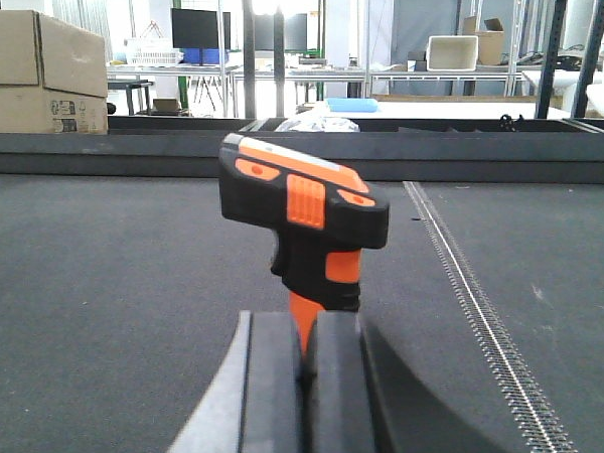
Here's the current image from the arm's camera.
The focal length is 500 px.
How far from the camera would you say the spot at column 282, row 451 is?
It's about 8.6 centimeters away.
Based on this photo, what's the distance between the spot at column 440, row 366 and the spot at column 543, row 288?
approx 18.8 centimeters
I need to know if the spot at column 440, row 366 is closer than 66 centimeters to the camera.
yep
